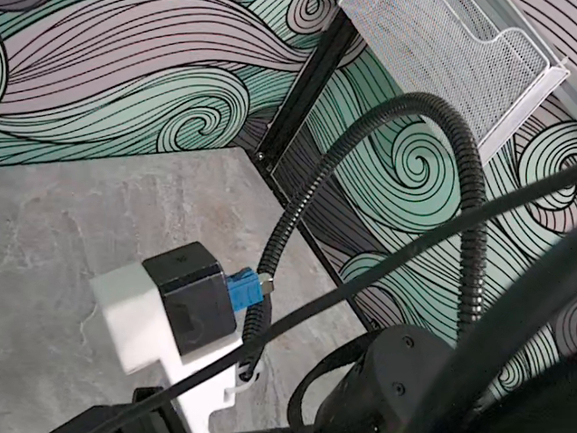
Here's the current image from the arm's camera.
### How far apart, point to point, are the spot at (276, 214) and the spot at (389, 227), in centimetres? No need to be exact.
17

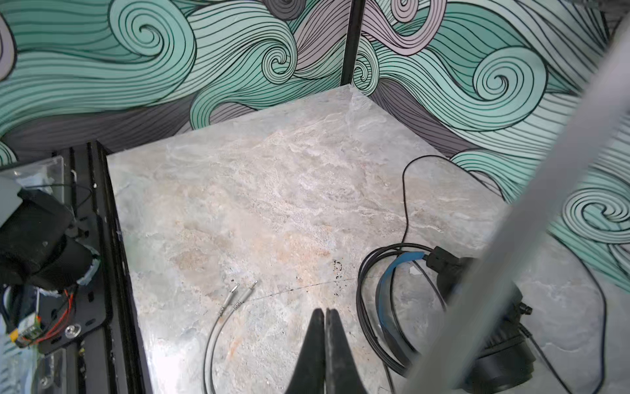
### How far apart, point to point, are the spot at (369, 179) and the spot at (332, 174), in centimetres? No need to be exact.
9

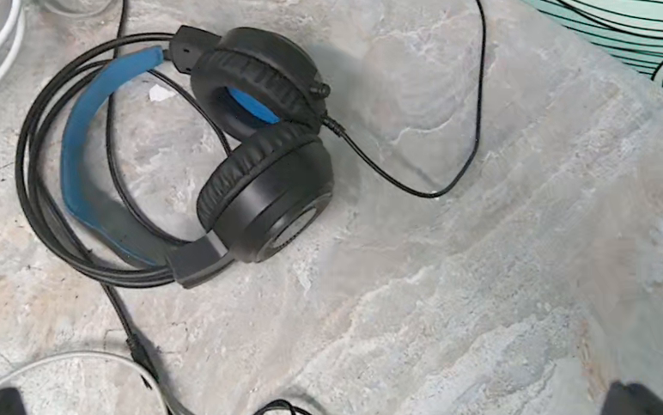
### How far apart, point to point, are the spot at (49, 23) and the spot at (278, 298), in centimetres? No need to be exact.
29

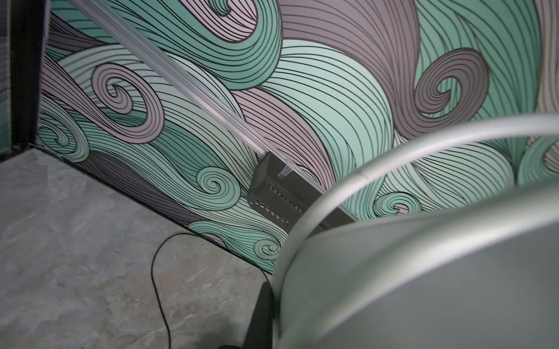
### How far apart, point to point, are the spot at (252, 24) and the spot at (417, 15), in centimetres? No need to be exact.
29

